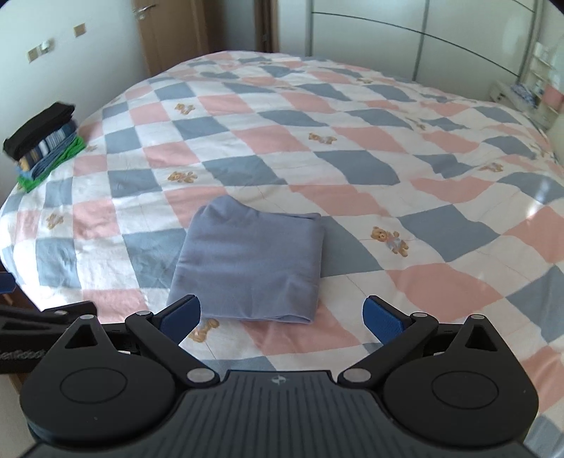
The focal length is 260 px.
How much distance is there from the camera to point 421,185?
0.539 metres

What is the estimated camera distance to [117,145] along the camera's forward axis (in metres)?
0.691

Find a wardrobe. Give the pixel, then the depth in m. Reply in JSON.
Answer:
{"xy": [405, 38], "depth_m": 1.325}

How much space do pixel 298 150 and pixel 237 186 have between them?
0.603ft

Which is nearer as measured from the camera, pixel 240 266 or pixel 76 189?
pixel 240 266

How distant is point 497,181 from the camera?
42.4 centimetres

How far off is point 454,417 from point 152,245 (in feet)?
1.605

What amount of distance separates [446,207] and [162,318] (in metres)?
0.550

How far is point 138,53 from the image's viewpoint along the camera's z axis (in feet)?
4.978

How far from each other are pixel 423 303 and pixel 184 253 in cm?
38.9

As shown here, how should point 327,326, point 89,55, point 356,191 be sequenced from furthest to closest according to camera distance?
point 89,55, point 356,191, point 327,326

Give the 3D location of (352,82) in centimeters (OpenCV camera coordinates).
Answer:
(28.9, -63.5, 90.2)

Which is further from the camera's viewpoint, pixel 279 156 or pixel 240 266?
pixel 279 156

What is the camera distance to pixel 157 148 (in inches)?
26.20

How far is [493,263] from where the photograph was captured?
35.6 cm

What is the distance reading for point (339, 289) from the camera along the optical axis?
0.394 meters

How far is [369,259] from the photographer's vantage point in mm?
421

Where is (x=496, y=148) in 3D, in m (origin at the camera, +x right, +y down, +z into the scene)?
(0.613, -0.259, 0.530)
